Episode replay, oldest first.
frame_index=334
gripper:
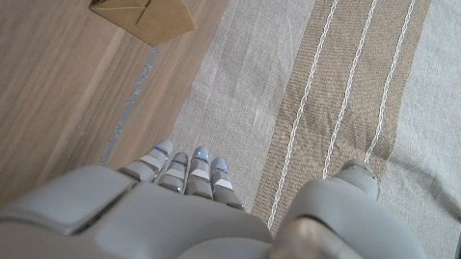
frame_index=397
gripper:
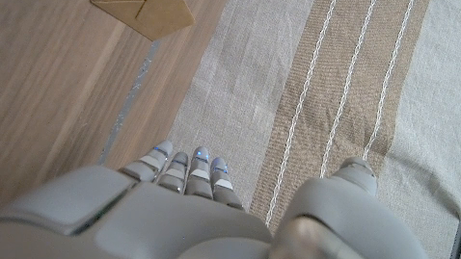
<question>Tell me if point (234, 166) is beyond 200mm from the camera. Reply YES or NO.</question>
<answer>YES</answer>
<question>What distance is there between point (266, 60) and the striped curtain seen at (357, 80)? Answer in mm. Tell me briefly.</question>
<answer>~259mm</answer>
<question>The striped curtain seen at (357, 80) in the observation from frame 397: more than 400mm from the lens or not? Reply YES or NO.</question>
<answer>YES</answer>
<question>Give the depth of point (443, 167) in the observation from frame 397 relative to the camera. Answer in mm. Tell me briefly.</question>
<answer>Depth: 580mm.</answer>
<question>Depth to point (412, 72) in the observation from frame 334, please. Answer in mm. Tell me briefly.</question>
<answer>Maybe 617mm.</answer>
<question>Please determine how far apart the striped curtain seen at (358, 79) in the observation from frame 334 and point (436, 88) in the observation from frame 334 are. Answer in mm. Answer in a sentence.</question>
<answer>That's roughly 244mm.</answer>
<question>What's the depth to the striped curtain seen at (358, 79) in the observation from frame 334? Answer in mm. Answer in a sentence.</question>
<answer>That's 596mm.</answer>
